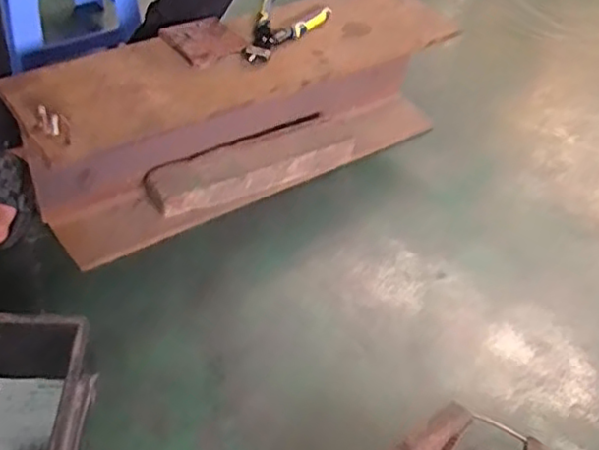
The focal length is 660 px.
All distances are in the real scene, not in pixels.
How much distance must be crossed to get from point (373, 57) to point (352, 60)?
5.0 cm

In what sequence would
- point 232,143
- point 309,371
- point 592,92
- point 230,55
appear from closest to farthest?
1. point 309,371
2. point 230,55
3. point 232,143
4. point 592,92

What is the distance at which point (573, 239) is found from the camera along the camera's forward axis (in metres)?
1.061

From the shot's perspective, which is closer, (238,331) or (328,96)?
(238,331)

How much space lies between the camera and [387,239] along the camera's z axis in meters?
1.014

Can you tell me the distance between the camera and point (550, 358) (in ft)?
2.930

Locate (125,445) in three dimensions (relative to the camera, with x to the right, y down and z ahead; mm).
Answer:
(-199, 252, 735)

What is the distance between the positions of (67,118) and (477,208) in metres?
0.650

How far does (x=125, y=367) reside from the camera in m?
0.809

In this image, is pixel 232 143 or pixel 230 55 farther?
pixel 232 143

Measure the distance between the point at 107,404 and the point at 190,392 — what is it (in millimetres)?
99

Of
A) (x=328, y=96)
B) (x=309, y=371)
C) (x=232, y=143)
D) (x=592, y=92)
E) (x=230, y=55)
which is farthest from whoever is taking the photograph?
(x=592, y=92)

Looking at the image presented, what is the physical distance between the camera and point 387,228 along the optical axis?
1029 mm

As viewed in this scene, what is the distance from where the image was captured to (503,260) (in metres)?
1.016

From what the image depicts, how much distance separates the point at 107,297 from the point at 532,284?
61.3 cm

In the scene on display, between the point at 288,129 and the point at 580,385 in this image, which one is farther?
the point at 288,129

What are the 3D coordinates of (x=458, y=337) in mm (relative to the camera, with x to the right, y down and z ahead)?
(217, 154, 907)

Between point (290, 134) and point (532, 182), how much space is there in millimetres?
423

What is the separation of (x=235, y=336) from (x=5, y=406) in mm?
291

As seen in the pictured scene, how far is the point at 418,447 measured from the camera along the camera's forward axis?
29.3cm

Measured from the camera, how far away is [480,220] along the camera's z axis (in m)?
1.071

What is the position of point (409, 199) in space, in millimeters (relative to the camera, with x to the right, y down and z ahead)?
(178, -40, 1083)

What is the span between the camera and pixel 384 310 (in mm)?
930
